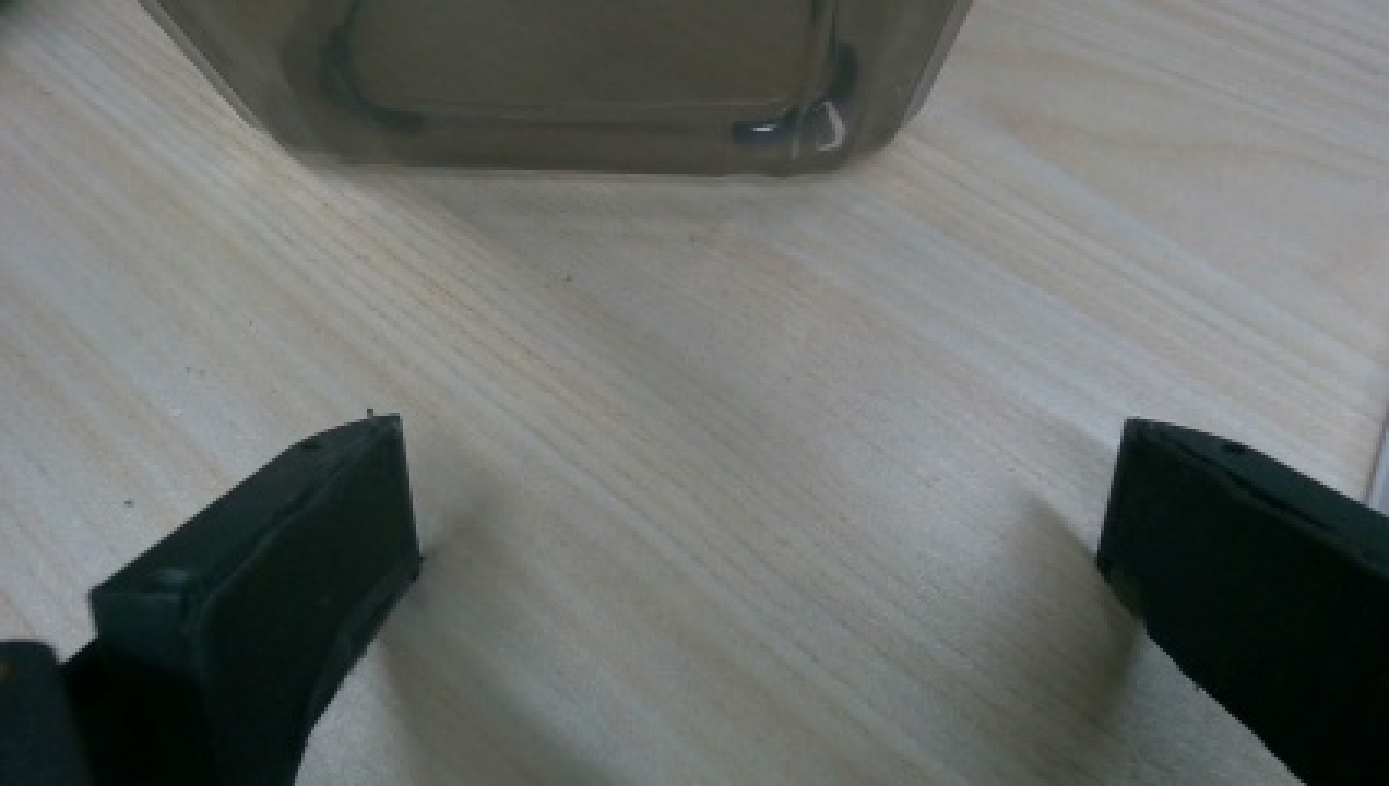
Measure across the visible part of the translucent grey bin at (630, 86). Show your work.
Physical size ≈ 13.9 cm
Edge pixels: (221, 86), (928, 86)
Size in pixels = 928 - 221 = 707 px
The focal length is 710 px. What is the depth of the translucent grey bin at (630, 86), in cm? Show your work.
Distance from the camera = focal length · physical size / size in pixels = 710 · 13.9 / 707 = 14.0 cm
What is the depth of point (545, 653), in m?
0.093
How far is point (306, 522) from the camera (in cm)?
6.2
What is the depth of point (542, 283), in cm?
12.0
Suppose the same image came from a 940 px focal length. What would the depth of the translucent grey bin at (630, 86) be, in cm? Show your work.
Distance from the camera = focal length · physical size / size in pixels = 940 · 13.9 / 707 = 18.5 cm
